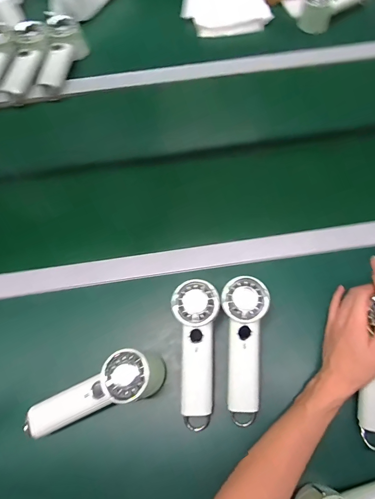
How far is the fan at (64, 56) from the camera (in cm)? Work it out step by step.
Edge pixels: (67, 15), (53, 99)
Actual size ≈ 18.5 cm
Apparent size = sqrt((67 - 53)^2 + (99 - 15)^2) = 85 px
Focal length ≈ 320 px
Distance = focal length * actual size / apparent size = 320 * 18.5 / 85 = 69.6 cm
